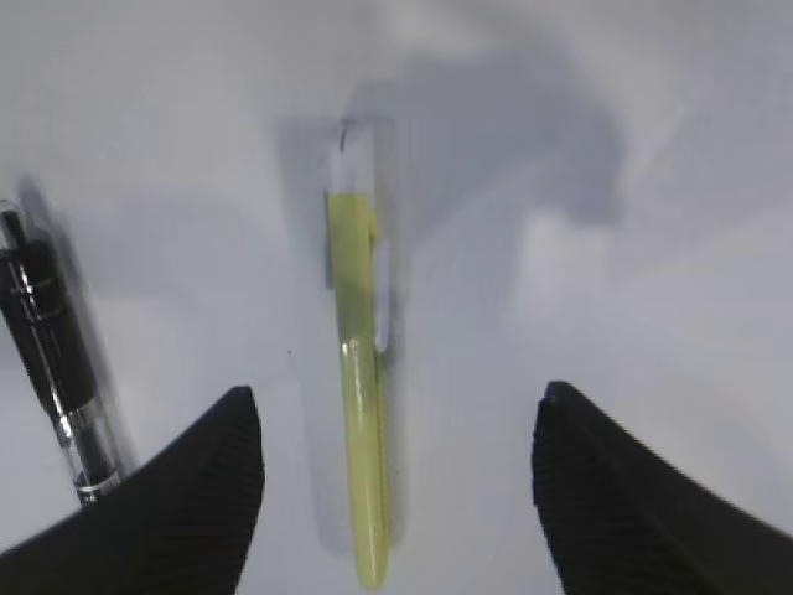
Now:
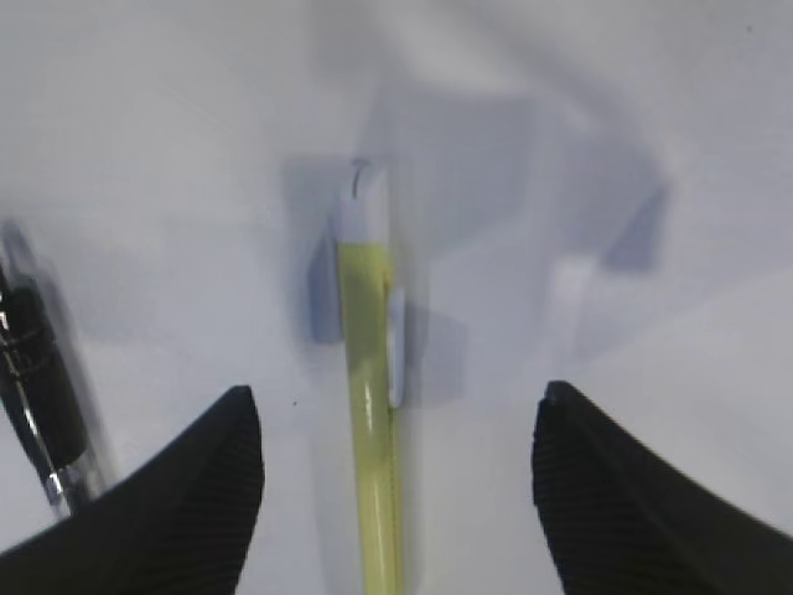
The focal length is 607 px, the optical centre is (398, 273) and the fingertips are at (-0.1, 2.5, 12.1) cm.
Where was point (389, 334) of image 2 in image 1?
[375, 286]
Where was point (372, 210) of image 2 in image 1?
[358, 162]
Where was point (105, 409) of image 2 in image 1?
[113, 360]
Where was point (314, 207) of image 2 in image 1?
[307, 163]
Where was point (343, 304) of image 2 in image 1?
[333, 253]
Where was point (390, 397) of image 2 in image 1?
[376, 343]
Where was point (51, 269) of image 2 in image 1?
[64, 224]
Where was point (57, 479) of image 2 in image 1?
[67, 422]
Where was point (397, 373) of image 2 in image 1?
[382, 321]
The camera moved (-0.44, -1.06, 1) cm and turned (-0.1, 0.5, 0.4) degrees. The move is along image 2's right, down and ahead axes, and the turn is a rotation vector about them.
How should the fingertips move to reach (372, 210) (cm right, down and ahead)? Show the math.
In image 1: (358, 162)
Lens distortion: small
Without the rotation = (358, 162) rotated by (0.1, -0.5, -0.4) degrees = (352, 161)
Shift in y = 161 − 210 = -49 px
Pixels from centre = 161 − 273 = -112 px
Depth = (focal length × move down − pixels from centre × move ahead) / shift = (607 × (-1.06) − (-112) × 1) / (-49) = (-643.42 − (-112)) / (-49) = -531.42 / (-49) = 10.8 cm
Right of the camera = (x − centre x) × depth / focal length = (372 − 398) × 10.8 / 607 = -0.5 cm
Down from the camera = (y − centre y) × depth / focal length = (210 − 273) × 10.8 / 607 = -1.1 cm
From the fingertips = (right, down, depth) − fingertips = (-0.5, -1.1, 10.8) − (-0.1, 2.5, 12.1) = (-0.4, -3.6, -1.3) cm
Between the fingers? no
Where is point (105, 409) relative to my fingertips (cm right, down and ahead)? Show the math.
In image 1: (113, 360)
Lens distortion: small
Without the rotation = (113, 360) rotated by (0.1, -0.5, -0.4) degrees = (107, 361)
Shift in y = 361 − 409 = -48 px
Pixels from centre = 361 − 273 = 88 px
Depth = (focal length × move down − pixels from centre × move ahead) / shift = (607 × (-1.06) − 88 × 1) / (-48) = (-643.42 − 88) / (-48) = -731.42 / (-48) = 15.2 cm
Right of the camera = (x − centre x) × depth / focal length = (105 − 398) × 15.2 / 607 = -7.3 cm
Down from the camera = (y − centre y) × depth / focal length = (409 − 273) × 15.2 / 607 = 3.4 cm
From the fingertips = (right, down, depth) − fingertips = (-7.3, 3.4, 15.2) − (-0.1, 2.5, 12.1) = (-7.2, 0.9, 3.1) cm
Between the fingers? no
